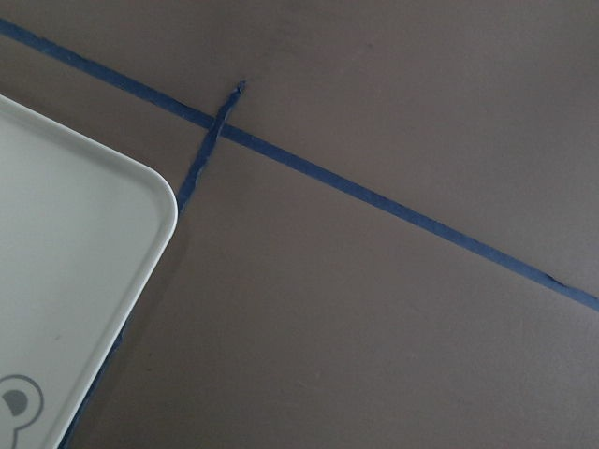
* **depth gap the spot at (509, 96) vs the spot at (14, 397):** 8.1 centimeters
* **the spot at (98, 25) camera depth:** 30.3 centimeters
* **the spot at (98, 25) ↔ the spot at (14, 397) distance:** 25.4 centimeters
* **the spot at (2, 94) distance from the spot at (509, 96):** 37.7 centimeters
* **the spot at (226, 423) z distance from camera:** 30.2 centimeters
